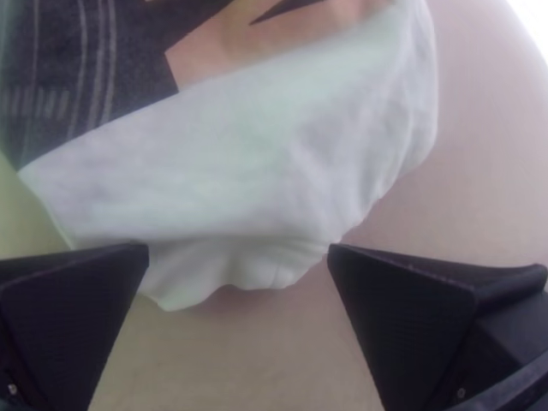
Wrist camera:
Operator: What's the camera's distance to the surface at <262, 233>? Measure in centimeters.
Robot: 11.3 cm.
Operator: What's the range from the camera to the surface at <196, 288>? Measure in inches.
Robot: 4.8 in.
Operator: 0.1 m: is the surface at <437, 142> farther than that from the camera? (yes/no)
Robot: Yes.
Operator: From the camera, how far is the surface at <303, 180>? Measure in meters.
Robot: 0.112 m.
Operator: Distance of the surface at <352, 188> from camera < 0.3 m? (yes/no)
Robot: Yes.
